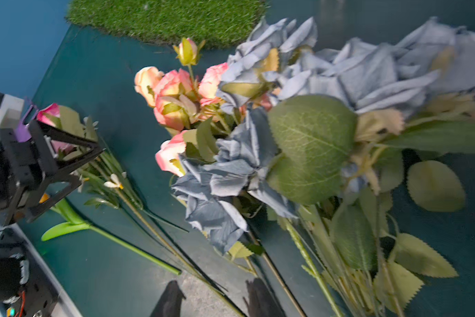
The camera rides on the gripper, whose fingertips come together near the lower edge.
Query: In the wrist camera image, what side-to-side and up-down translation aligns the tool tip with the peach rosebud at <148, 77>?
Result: 3.7 inches left and 1.7 inches up in the tool frame.
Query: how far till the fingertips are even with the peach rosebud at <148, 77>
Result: Approx. 11.8 inches.
